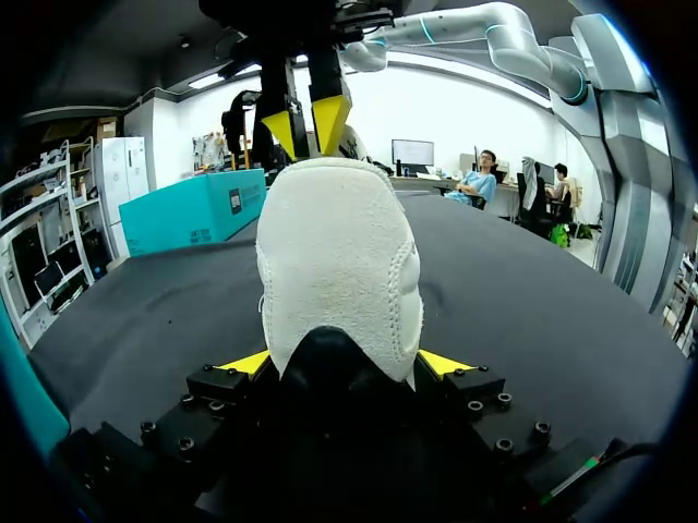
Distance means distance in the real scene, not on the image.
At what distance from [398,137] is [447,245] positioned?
309.4 cm

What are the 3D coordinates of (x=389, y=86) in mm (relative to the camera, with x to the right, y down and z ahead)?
(603, -2551, 2479)

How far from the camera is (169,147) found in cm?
239.7

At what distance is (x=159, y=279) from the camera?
0.875ft

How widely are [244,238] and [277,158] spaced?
94.39 inches

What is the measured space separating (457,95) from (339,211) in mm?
3924

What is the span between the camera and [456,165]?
2957mm

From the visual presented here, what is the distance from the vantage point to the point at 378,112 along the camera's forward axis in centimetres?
264.7

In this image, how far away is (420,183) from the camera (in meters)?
2.549

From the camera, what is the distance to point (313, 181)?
7.7 centimetres

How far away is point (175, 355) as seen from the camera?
0.452 ft

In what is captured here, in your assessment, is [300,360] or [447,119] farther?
[447,119]

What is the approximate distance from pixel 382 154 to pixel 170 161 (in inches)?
126.78

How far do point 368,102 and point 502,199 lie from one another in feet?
8.939

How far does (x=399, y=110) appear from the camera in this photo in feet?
8.636

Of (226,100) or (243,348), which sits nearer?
(243,348)

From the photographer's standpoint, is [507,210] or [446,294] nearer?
[446,294]

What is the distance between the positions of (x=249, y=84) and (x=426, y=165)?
9.537 ft

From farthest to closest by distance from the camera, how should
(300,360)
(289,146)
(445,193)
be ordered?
1. (445,193)
2. (289,146)
3. (300,360)

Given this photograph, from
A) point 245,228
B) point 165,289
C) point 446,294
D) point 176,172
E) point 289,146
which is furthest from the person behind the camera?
point 176,172

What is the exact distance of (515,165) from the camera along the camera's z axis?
113.81 inches

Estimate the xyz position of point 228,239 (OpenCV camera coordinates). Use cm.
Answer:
(-24.6, -5.8, 43.1)

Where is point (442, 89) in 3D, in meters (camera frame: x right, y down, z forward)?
(1.419, -2.650, 2.465)
